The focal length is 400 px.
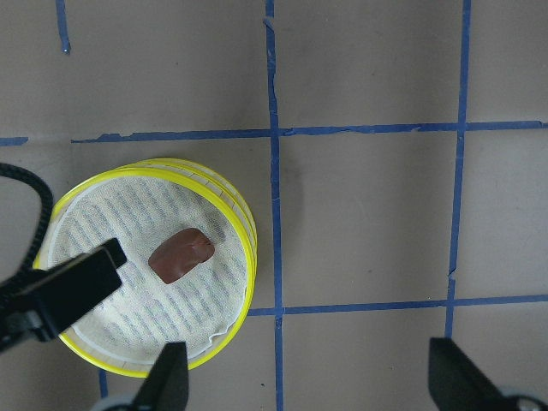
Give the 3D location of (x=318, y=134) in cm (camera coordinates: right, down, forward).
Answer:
(5.4, -8.8, 49.6)

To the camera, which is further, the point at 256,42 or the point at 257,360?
the point at 257,360

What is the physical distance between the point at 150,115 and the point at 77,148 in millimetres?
99

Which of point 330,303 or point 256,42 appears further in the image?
point 330,303

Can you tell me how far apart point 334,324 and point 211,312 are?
0.190 metres

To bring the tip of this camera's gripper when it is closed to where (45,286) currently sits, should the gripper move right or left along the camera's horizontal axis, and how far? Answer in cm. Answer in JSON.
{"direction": "left", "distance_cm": 14.8}

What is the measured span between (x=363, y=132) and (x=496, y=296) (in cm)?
29.6

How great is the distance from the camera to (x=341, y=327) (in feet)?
1.796

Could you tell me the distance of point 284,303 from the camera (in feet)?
1.763

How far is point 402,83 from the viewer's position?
0.488m

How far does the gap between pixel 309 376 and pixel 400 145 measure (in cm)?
34.0

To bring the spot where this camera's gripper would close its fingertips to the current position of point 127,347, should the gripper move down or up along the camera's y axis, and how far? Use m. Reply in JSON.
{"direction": "down", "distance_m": 0.098}

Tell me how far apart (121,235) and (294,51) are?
290 mm

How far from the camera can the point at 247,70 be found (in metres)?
0.478

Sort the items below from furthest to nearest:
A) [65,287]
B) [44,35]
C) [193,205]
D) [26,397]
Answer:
[26,397] > [44,35] > [193,205] > [65,287]

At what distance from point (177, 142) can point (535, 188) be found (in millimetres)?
465

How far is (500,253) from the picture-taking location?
0.535 metres

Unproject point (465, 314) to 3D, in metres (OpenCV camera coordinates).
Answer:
(0.262, 0.151, 0.551)

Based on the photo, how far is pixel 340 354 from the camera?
21.85 inches

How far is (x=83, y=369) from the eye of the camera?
54.4 cm

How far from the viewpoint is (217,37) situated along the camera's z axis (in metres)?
0.469

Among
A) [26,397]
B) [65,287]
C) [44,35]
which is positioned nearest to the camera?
[65,287]

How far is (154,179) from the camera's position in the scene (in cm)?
40.8

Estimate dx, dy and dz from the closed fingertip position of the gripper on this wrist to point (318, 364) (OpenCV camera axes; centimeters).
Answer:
(4.7, 16.4, 39.7)

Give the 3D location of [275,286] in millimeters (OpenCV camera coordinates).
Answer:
(-1, 108, 532)

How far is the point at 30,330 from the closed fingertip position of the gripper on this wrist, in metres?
0.166

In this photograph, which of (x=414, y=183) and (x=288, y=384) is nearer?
(x=414, y=183)
